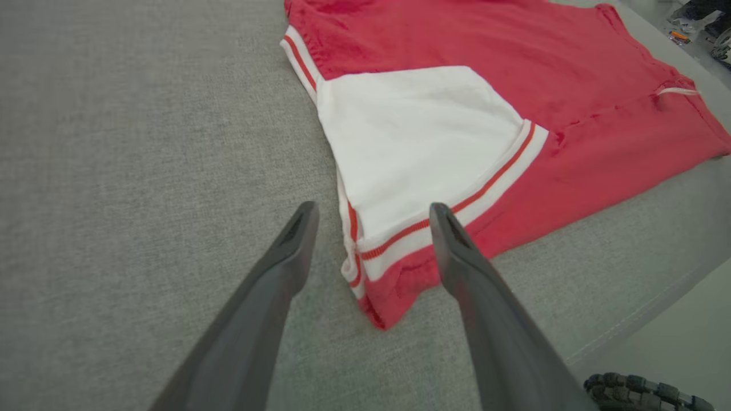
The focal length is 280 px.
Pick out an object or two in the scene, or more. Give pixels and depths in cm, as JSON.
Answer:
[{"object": "garment", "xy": [514, 45], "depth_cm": 24.9}]

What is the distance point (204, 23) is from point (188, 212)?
145 millimetres

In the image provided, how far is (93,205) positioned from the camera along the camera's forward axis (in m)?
0.122

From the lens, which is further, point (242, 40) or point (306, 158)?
point (242, 40)

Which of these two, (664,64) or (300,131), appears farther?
(664,64)

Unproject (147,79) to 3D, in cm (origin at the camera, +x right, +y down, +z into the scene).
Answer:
(-12.7, -6.8, 15.8)

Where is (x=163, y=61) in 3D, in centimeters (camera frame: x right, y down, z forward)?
(-12.4, -8.2, 16.7)

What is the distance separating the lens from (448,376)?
134mm

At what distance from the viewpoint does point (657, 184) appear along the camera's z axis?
0.735 ft

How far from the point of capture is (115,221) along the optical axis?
12.2 centimetres

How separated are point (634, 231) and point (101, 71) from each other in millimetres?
371

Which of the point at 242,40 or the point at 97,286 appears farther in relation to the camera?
the point at 242,40

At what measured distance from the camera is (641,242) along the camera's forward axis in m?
0.199

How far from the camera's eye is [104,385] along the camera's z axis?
0.326ft

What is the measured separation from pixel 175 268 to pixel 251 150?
6.8cm

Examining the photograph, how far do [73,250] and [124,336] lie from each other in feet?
0.144

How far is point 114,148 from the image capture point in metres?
0.135

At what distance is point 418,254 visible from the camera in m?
0.129
